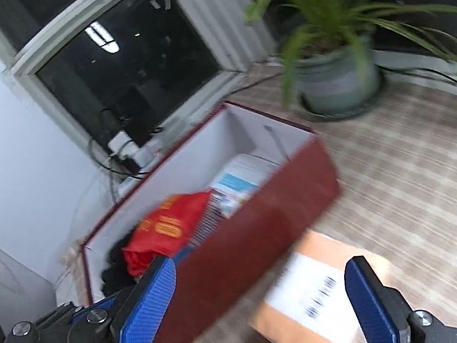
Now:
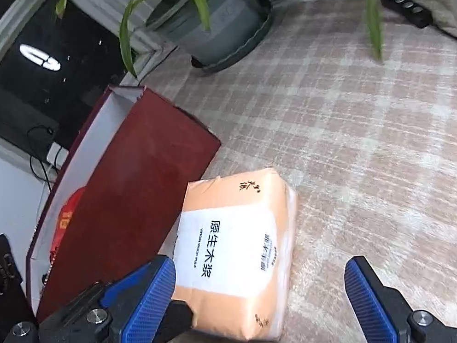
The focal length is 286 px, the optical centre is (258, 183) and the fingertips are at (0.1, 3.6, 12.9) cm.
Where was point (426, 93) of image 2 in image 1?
out of view
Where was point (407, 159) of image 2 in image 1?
out of view
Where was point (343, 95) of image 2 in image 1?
[453, 183]
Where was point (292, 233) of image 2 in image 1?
[412, 282]
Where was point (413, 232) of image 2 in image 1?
out of view
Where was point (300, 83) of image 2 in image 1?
[416, 162]
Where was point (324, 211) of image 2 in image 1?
[436, 269]
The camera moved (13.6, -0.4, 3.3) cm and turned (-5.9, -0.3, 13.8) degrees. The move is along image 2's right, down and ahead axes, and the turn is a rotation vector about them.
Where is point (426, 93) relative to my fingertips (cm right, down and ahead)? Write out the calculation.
Same point in image 1: out of view, so can't triangulate
Estimated depth ≈ 17.6 cm
Right of the camera ≈ 12.4 cm
Down from the camera ≈ -6.7 cm
Offset = (right, down, depth) - fingertips = (12.4, -6.7, 17.6) - (0.1, 3.6, 12.9) = (12.3, -10.3, 4.7) cm
Between the fingers? no
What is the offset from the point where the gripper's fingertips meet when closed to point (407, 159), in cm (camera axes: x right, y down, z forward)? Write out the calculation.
Same point in image 1: out of view, so can't triangulate
Estimated depth ≈ 16.9 cm
Right of the camera ≈ 9.8 cm
Down from the camera ≈ -1.6 cm
Offset = (right, down, depth) - fingertips = (9.8, -1.6, 16.9) - (0.1, 3.6, 12.9) = (9.7, -5.2, 4.0) cm
Between the fingers? no
